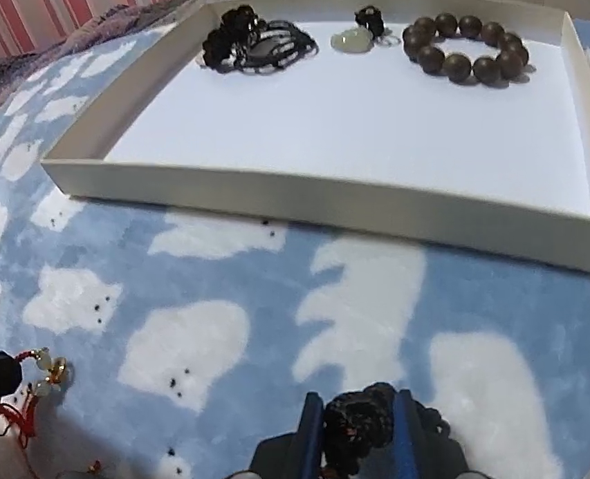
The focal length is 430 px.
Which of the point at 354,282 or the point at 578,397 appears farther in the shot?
the point at 354,282

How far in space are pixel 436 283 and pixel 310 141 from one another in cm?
11.7

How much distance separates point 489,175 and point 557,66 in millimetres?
150

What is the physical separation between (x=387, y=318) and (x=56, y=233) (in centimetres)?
21.8

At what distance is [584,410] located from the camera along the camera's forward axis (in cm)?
12.2

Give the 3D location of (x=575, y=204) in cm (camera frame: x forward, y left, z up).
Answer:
(17.9, -13.8, 2.2)

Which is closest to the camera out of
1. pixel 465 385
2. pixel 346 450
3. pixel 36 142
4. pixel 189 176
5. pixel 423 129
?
pixel 346 450

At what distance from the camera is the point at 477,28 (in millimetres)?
285

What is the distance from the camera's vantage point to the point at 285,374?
160 millimetres

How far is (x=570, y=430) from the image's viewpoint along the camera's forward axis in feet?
0.390

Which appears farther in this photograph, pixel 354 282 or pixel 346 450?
pixel 354 282

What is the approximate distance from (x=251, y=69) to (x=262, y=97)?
0.159 ft

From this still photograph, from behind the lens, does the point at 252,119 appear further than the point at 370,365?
Yes

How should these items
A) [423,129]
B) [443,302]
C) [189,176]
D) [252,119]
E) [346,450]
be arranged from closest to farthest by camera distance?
1. [346,450]
2. [443,302]
3. [189,176]
4. [423,129]
5. [252,119]

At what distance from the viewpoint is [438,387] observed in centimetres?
14.3

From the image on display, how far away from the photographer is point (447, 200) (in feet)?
0.516

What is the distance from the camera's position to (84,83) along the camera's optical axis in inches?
15.63

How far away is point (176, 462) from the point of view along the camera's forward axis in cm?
14.6

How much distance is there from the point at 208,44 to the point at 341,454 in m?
0.329

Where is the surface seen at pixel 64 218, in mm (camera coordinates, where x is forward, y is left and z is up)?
(260, 157, 19)

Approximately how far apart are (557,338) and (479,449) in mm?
56

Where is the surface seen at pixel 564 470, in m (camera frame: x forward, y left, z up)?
(0.111, -0.093, -0.080)

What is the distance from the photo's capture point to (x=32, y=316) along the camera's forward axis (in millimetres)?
212
